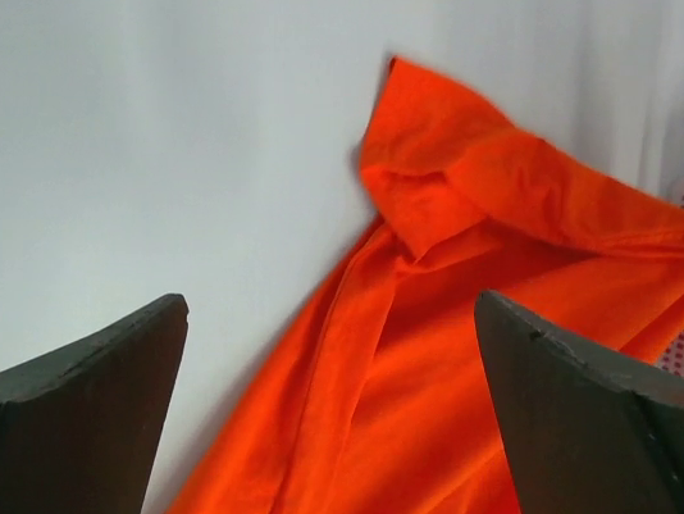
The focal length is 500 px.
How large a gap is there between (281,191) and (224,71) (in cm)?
7.5

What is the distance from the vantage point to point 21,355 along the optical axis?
244mm

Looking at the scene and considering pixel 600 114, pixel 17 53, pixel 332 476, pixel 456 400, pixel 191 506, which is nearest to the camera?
pixel 17 53

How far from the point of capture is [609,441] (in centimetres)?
8.0

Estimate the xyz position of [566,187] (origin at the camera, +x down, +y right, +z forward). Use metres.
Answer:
(-0.053, 0.171, 0.379)

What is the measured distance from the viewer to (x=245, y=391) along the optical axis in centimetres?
30.7

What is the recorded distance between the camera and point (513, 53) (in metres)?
0.379

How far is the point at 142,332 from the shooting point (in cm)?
11.6

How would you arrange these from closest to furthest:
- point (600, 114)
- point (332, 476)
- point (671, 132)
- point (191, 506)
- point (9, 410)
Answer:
point (9, 410) → point (191, 506) → point (332, 476) → point (600, 114) → point (671, 132)

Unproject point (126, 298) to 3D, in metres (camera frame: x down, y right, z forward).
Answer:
(0.022, -0.115, 0.265)

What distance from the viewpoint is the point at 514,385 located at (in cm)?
12.1

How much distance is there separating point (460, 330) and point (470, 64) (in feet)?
0.628

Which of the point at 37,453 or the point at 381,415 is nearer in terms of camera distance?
the point at 37,453

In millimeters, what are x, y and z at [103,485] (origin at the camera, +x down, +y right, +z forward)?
(44, -47, 97)

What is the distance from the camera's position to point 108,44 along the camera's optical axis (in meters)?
0.239

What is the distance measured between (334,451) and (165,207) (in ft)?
0.596

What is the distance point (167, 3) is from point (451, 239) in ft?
0.769

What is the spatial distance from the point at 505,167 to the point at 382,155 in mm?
107

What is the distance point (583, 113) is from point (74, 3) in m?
0.396

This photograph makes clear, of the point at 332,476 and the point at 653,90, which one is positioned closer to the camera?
the point at 332,476

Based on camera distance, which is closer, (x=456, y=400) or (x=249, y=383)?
(x=249, y=383)

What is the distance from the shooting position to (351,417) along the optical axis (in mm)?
324

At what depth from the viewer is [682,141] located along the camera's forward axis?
528 millimetres
